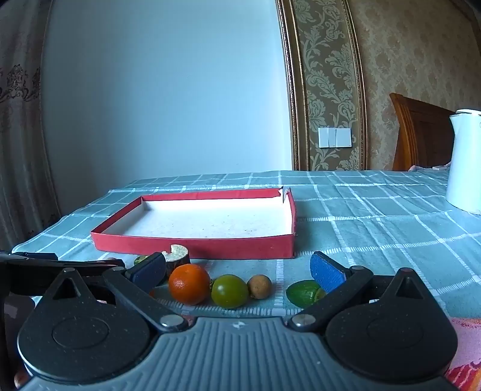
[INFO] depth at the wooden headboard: 89.7 cm
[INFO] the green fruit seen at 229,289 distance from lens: 19.5 cm
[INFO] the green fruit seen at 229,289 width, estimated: 3.4 cm
